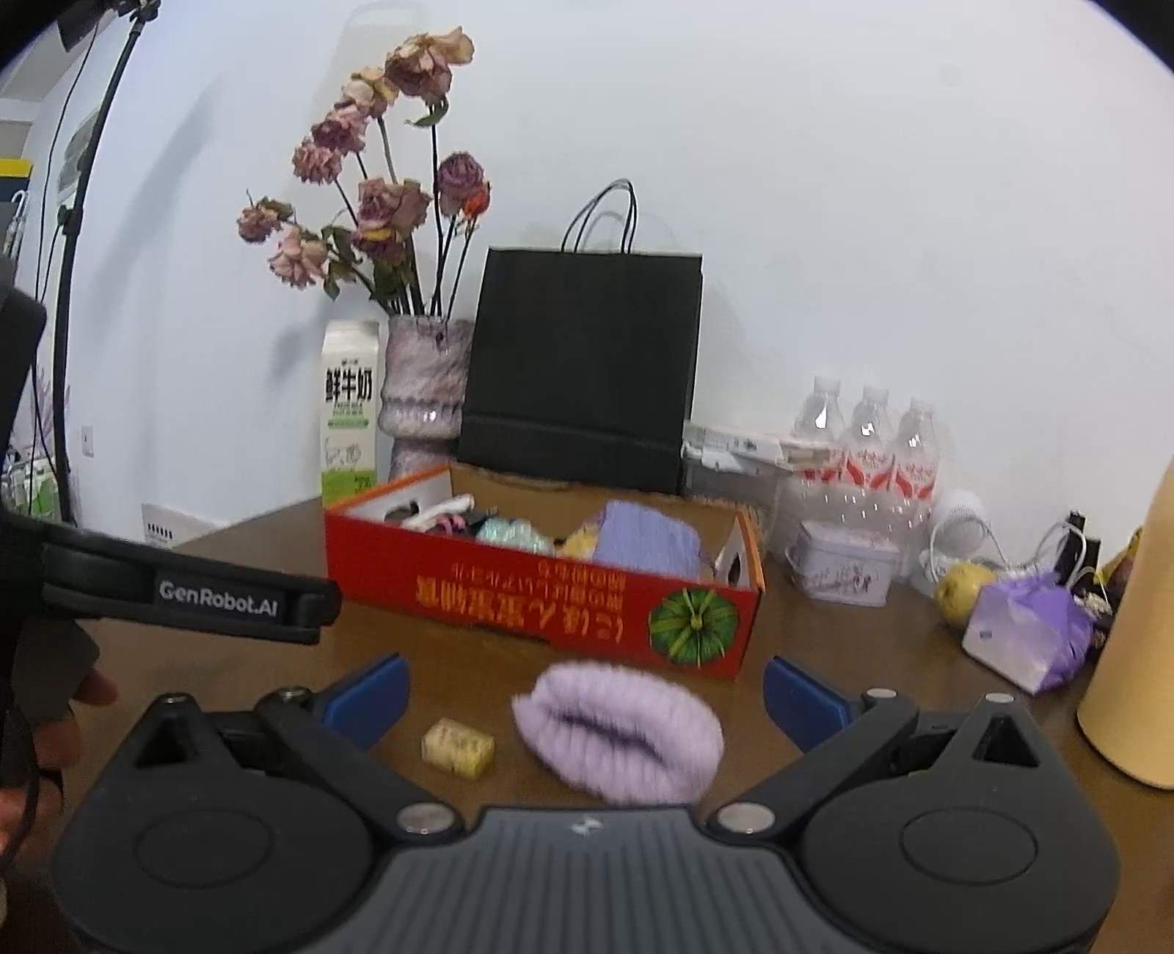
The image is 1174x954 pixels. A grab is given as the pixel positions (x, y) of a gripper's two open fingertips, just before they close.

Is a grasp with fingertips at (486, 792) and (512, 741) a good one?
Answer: No

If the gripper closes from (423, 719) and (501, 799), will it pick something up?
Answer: Yes

